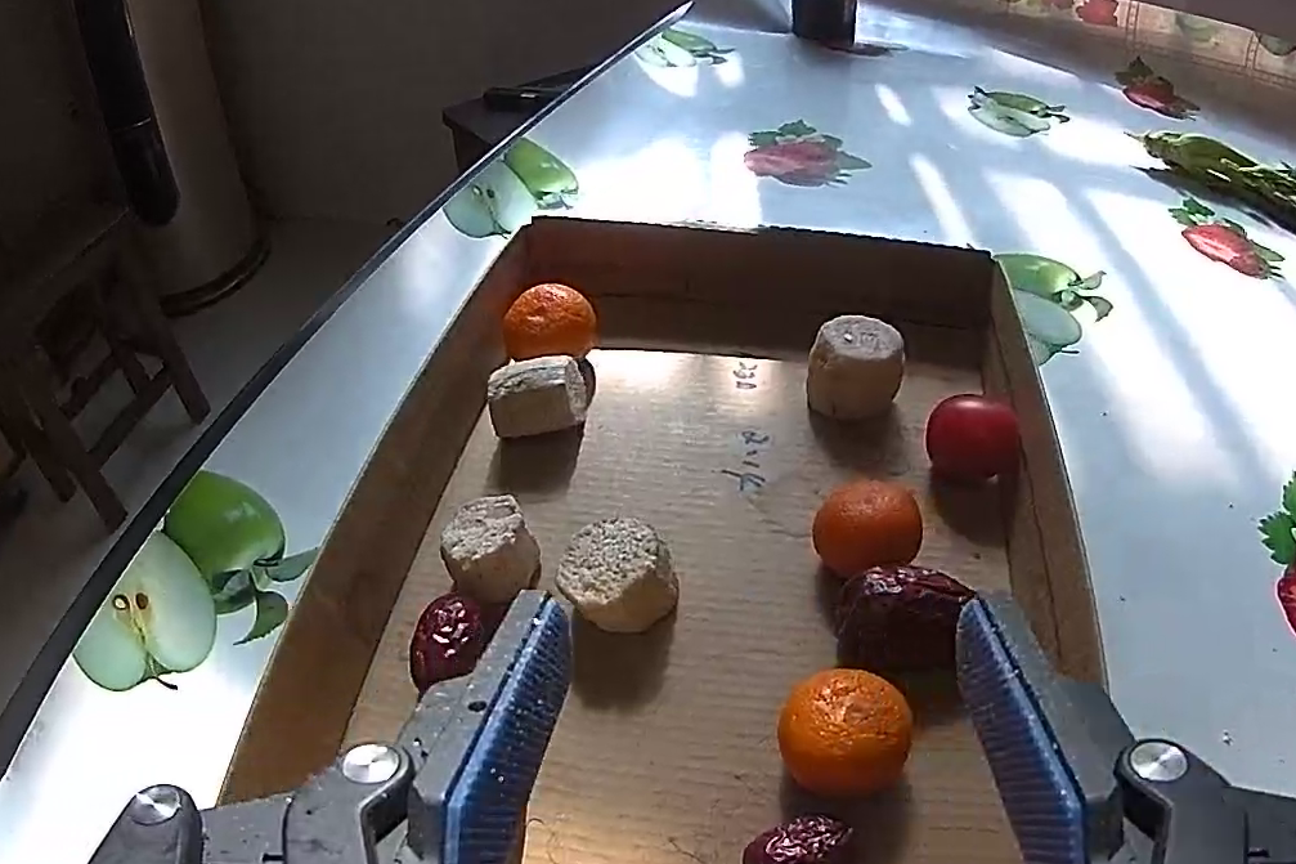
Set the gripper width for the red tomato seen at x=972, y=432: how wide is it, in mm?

Side to side, the width of the red tomato seen at x=972, y=432 is about 31 mm.

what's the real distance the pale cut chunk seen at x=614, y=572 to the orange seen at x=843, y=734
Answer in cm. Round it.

Measured point to point, the pale cut chunk seen at x=614, y=572 and the orange seen at x=843, y=734 are 8 cm apart.

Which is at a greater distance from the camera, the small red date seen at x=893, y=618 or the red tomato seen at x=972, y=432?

Of the small red date seen at x=893, y=618 and the red tomato seen at x=972, y=432, the one sitting further away is the red tomato.

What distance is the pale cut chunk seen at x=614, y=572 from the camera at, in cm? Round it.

In camera coordinates, the pale cut chunk seen at x=614, y=572 has a depth of 21 cm.

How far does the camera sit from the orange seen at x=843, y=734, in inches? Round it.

The range from the camera to the orange seen at x=843, y=734 is 7 in.

